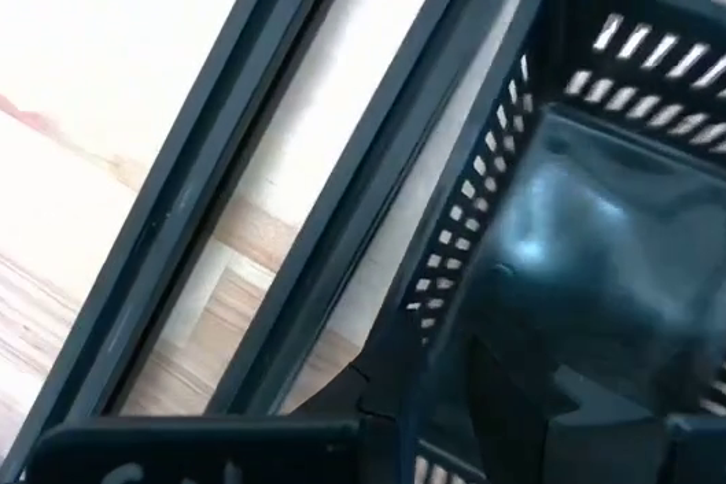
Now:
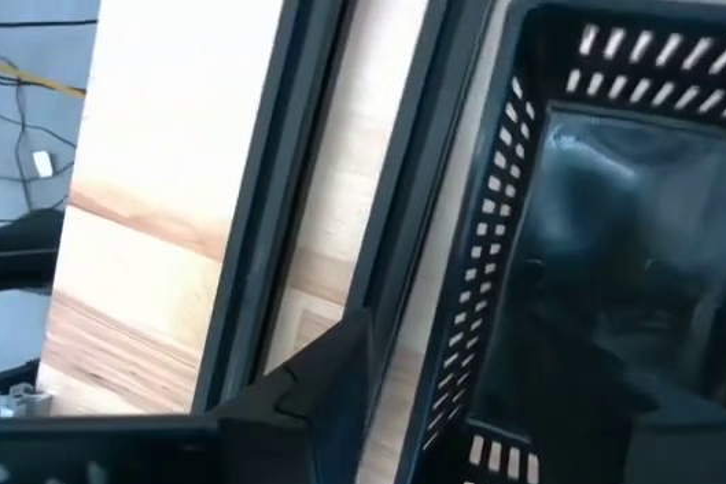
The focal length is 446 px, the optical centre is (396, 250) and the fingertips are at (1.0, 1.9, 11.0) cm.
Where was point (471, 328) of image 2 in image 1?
[421, 326]
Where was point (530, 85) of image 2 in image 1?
[537, 72]
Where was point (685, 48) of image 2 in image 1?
[706, 62]
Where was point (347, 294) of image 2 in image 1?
[283, 261]
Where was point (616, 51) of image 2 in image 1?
[633, 53]
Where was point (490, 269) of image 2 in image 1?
[453, 265]
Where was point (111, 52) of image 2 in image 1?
out of view
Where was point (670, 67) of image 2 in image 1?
[682, 84]
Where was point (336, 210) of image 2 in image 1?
[290, 162]
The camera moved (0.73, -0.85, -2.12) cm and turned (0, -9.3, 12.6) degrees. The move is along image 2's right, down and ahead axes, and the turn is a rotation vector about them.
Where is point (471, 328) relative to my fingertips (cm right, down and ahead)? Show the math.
Same point in image 1: (421, 326)
Lens distortion: small
With the camera's turn undone = (421, 326) rotated by (0, 9.3, -12.6) degrees = (511, 312)
Shift in x = 511 - 471 = 40 px
Pixels from centre = 511 - 396 = 115 px
Depth = (focal length * move right - pixels from centre * move ahead) / shift = (446 * 0.73 - 115 * (-2.12)) / 40 = (325.58 - (-243.8)) / 40 = 569.38 / 40 = 14.2 cm
Right of the camera = (x - centre x) * depth / focal length = (471 - 396) * 14.2 / 446 = 2.4 cm
Down from the camera = (y - centre y) * depth / focal length = (328 - 250) * 14.2 / 446 = 2.5 cm
Offset = (right, down, depth) - fingertips = (2.4, 2.5, 14.2) - (1.0, 1.9, 11.0) = (1.4, 0.6, 3.2) cm
Between the fingers? no
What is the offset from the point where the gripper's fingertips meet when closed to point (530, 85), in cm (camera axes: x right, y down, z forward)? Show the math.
Same point in image 1: (537, 72)
Lens distortion: small
With the camera's turn undone = (537, 72) rotated by (0, 9.3, -12.6) degrees = (575, 25)
Shift in y = 25 - 85 = -60 px
Pixels from centre = 25 - 250 = -225 px
Depth = (focal length * move down - pixels from centre * move ahead) / shift = (446 * (-0.85) - (-225) * (-2.12)) / (-60) = (-379.1 - 477) / (-60) = -856.1 / (-60) = 14.3 cm
Right of the camera = (x - centre x) * depth / focal length = (530 - 396) * 14.3 / 446 = 4.3 cm
Down from the camera = (y - centre y) * depth / focal length = (85 - 250) * 14.3 / 446 = -5.3 cm
Offset = (right, down, depth) - fingertips = (4.3, -5.3, 14.3) - (1.0, 1.9, 11.0) = (3.3, -7.2, 3.3) cm
Between the fingers? no
